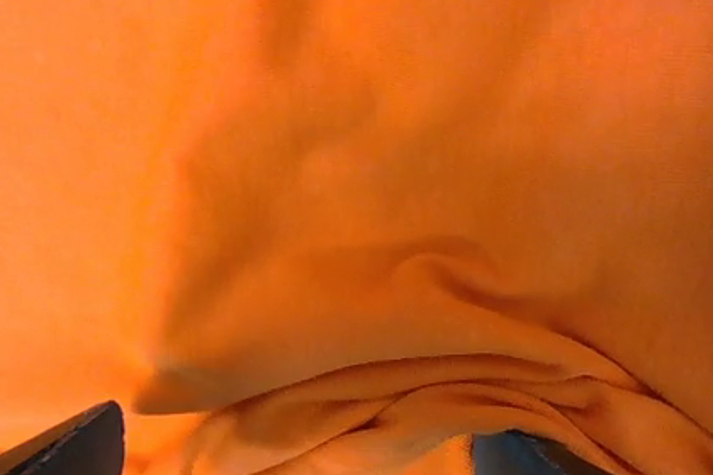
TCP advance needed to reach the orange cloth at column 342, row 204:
22 mm.
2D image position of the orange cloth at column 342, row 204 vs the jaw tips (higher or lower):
Higher.
